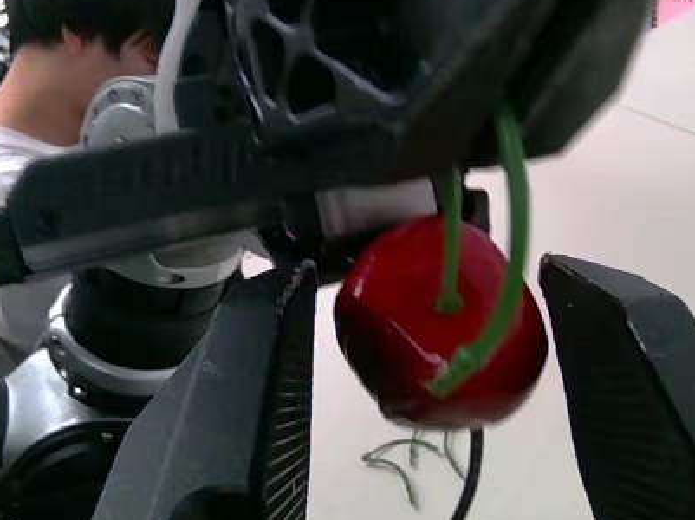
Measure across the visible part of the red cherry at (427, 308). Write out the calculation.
True size ~ 2.9 cm
Edge pixels: (380, 237), (500, 418)
Apparent size = sqrt((500 - 380)**2 + (418 - 237)**2) = 217 px
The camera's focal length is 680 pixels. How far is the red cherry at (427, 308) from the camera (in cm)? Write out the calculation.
Distance = focal length * true size / apparent size = 680 * 2.9 / 217 = 9.1 cm
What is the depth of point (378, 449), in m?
0.379
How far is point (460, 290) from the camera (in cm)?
8.6
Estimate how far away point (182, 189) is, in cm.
9.7
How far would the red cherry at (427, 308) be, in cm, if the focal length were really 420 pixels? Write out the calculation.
Distance = focal length * true size / apparent size = 420 * 2.9 / 217 = 5.6 cm
